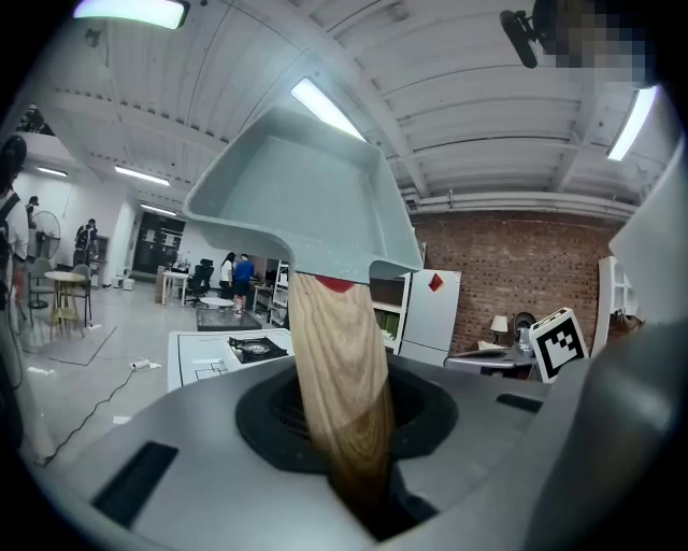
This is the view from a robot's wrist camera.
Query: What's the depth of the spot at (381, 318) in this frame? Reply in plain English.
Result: The range from the camera to the spot at (381, 318) is 2.21 metres.
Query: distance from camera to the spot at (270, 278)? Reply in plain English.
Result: Looking through the camera, the spot at (270, 278) is about 4.60 metres away.
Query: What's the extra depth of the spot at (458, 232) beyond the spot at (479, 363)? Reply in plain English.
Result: Taking the spot at (479, 363) as the reference, the spot at (458, 232) is farther away by 1.90 metres.
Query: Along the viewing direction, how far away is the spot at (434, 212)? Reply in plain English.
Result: Relative to the camera, the spot at (434, 212) sits at a depth of 2.20 metres.
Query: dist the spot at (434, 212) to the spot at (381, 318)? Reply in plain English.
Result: The straight-line distance between the spot at (434, 212) and the spot at (381, 318) is 1.78 metres.
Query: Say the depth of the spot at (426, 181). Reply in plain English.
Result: The spot at (426, 181) sits 2.09 metres from the camera.
